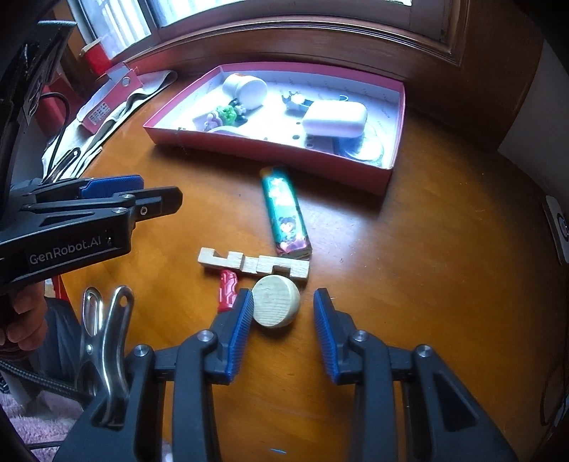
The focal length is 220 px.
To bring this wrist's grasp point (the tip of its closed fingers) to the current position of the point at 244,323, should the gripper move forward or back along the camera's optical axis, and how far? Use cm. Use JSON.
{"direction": "back", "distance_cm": 3.4}

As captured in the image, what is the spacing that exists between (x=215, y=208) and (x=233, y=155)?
0.060m

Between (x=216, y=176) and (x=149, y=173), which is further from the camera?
(x=149, y=173)

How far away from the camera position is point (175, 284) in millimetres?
149

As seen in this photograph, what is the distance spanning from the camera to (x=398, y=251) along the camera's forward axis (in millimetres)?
140

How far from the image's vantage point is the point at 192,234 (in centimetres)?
16.6

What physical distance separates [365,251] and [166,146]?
25.2cm

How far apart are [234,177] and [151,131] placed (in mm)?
140

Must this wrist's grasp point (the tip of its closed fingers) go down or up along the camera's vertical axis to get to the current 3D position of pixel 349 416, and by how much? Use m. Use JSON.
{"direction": "down", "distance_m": 0.074}

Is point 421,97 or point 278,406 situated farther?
point 421,97

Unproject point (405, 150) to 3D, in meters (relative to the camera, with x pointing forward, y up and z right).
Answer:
(0.179, 0.087, 0.118)

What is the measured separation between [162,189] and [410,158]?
0.684ft

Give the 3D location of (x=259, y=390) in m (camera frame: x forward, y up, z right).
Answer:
(0.113, -0.095, -0.016)

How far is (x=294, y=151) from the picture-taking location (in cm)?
15.1

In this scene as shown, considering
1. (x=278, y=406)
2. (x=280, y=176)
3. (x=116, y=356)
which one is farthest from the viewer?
(x=280, y=176)

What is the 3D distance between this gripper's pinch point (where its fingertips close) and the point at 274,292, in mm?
12

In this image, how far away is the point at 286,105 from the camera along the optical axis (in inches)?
8.21

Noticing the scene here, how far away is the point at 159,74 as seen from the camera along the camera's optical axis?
337 millimetres

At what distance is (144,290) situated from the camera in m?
0.150

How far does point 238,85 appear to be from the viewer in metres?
0.194

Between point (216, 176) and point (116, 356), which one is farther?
point (216, 176)

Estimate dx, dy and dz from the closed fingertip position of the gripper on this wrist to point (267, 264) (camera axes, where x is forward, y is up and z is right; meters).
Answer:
(0.006, 0.021, -0.012)

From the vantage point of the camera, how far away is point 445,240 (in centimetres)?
13.7

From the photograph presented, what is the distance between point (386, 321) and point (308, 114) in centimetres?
17.2

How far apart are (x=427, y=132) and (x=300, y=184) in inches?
6.68

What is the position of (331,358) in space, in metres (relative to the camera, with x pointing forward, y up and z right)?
(0.072, -0.045, 0.017)

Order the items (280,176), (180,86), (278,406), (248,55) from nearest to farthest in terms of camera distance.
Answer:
(278,406) < (280,176) < (248,55) < (180,86)
